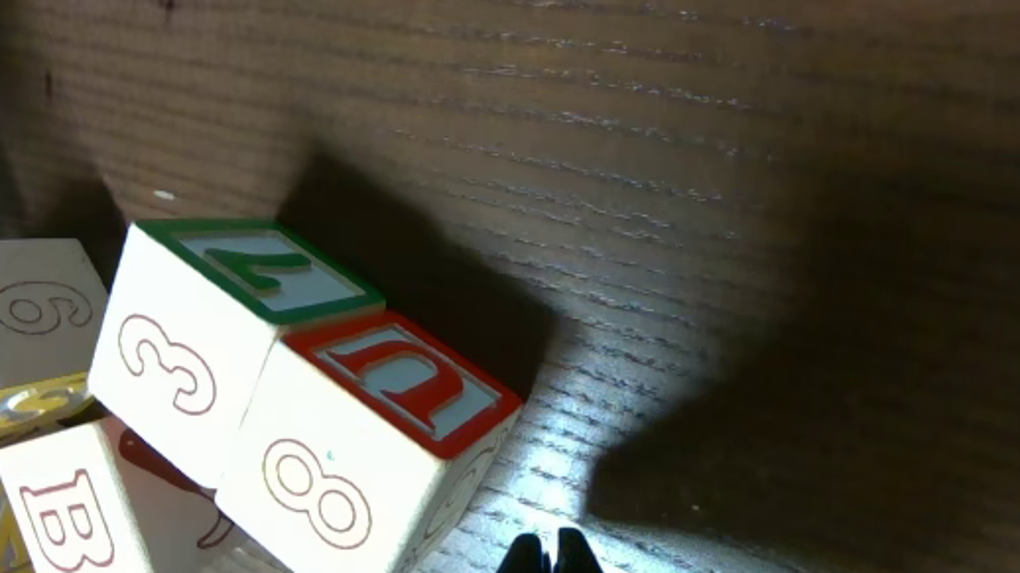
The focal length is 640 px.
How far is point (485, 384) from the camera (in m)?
0.10
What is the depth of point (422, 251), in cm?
10.8
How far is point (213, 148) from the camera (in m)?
0.12
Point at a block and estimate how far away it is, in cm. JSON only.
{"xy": [379, 416], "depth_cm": 8.2}
